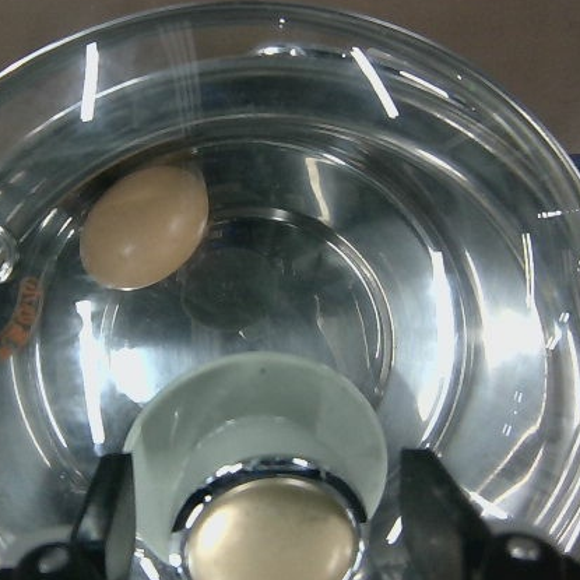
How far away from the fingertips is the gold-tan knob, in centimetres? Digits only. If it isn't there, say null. 1.9
